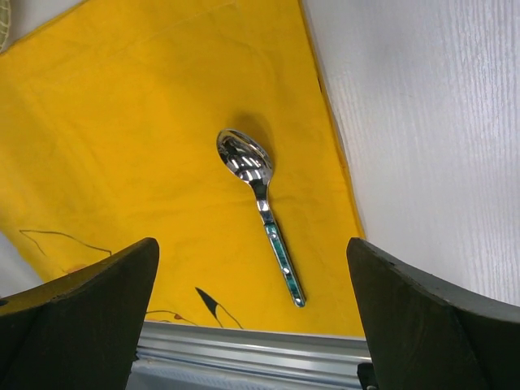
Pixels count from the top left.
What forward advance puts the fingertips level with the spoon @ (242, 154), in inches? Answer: Roughly 4.0 inches ahead of the tips.
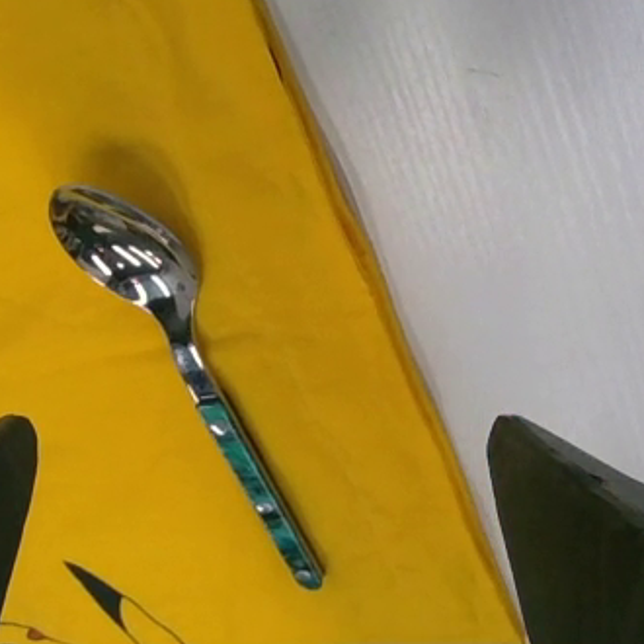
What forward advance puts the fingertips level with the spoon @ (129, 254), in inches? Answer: Roughly 3.6 inches ahead of the tips.
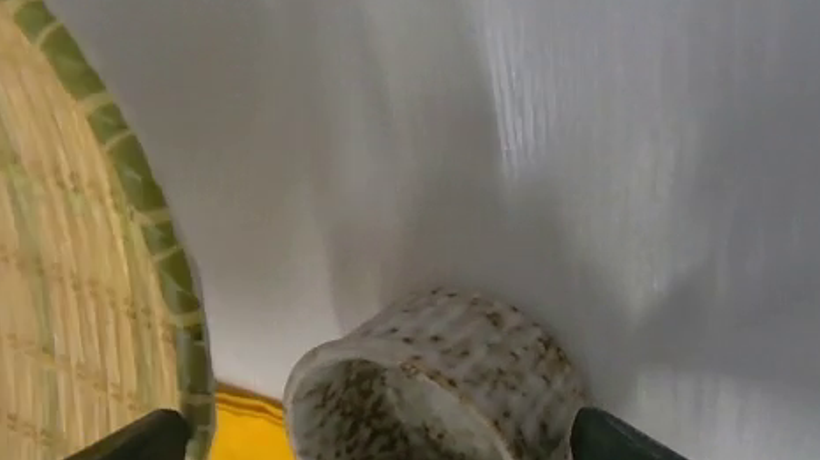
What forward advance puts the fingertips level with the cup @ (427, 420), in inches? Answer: Roughly 0.8 inches ahead of the tips.
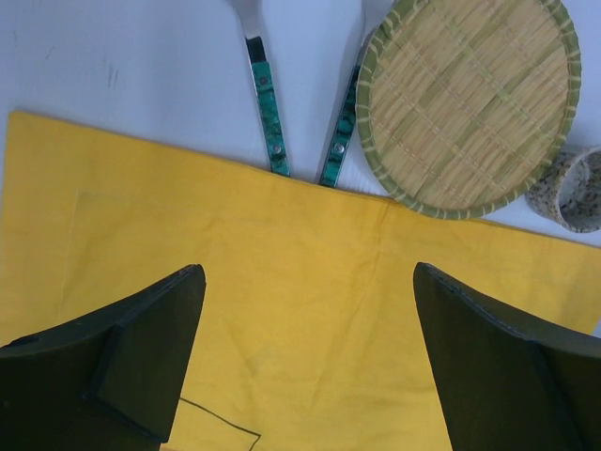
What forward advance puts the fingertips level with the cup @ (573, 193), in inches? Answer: Roughly 6.1 inches ahead of the tips.
